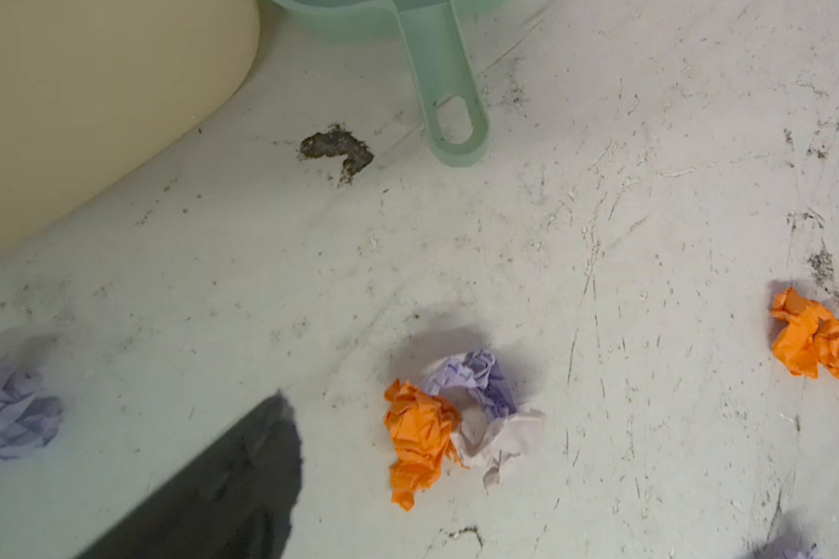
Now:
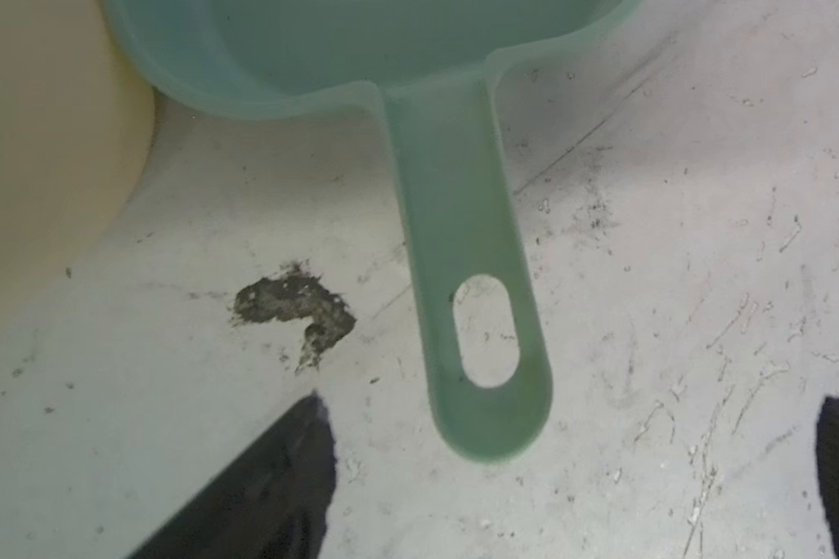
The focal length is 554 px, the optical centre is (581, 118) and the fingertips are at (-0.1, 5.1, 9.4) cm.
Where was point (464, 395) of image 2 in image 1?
[442, 148]
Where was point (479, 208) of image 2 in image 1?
[450, 64]
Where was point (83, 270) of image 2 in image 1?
[208, 129]
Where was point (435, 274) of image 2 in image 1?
[426, 94]
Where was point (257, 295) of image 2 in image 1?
[314, 142]
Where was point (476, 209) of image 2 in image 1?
[448, 65]
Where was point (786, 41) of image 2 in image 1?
[620, 0]
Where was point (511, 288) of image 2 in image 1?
[468, 101]
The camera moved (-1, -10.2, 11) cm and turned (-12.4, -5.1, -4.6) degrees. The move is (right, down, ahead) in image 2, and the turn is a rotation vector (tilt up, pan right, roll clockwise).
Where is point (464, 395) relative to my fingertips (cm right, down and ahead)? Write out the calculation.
In image 1: (442, 148)
Lens distortion: small
With the camera's turn undone = (442, 148) rotated by (12.4, 5.1, 4.6) degrees = (495, 19)
Shift in y = 19 - 395 = -376 px
Pixels from centre = 19 - 118 = -99 px
Depth = (focal length · move down - pixels from centre · move ahead) / shift = (554 · (-10.2) - (-99) · 11) / (-376) = (-5650.8 - (-1089)) / (-376) = -4561.8 / (-376) = 12.1 cm
Right of the camera ≈ -2.6 cm
Down from the camera ≈ 5.7 cm
Offset = (right, down, depth) - fingertips = (-2.6, 5.7, 12.1) - (-0.1, 5.1, 9.4) = (-2.5, 0.6, 2.7) cm
Between the fingers? no
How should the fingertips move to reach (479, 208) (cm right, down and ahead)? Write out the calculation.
In image 1: (450, 64)
Lens distortion: small
With the camera's turn undone = (450, 64) rotated by (12.4, 5.1, 4.6) degrees = (506, -68)
Shift in y = -68 - 208 = -276 px
Pixels from centre = -68 - 118 = -186 px
Depth = (focal length · move down - pixels from centre · move ahead) / shift = (554 · (-10.2) - (-186) · 11) / (-276) = (-5650.8 - (-2046)) / (-276) = -3604.8 / (-276) = 13.1 cm
Right of the camera = (x - centre x) · depth / focal length = (479 - 581) · 13.1 / 554 = -2.4 cm
Down from the camera = (y - centre y) · depth / focal length = (208 - 118) · 13.1 / 554 = 2.1 cm
Offset = (right, down, depth) - fingertips = (-2.4, 2.1, 13.1) - (-0.1, 5.1, 9.4) = (-2.3, -3.0, 3.7) cm
Between the fingers? no
